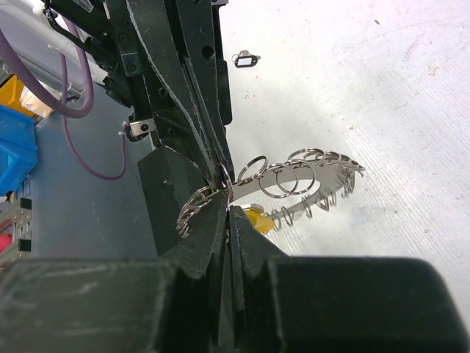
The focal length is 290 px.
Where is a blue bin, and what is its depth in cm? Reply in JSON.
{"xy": [18, 148], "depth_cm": 77.3}
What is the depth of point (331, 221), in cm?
38.8
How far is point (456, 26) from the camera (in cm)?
39.0
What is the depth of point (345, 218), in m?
0.381
